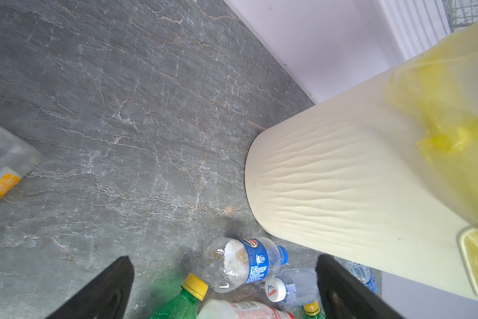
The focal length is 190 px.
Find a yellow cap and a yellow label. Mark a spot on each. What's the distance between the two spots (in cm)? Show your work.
Yellow cap: at (194, 285), depth ≈ 23.0 cm
Yellow label: at (9, 180), depth ≈ 15.6 cm
Difference in the image plane ≈ 19.4 cm
Depth difference = 23.0 − 15.6 = 7.4 cm
Straight-line distance = √(difference in the image plane² + depth difference²) = √(19.4² + 7.4²) = 20.8 cm
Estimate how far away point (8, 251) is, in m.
0.176
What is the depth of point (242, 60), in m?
0.387
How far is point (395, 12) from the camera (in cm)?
35.2
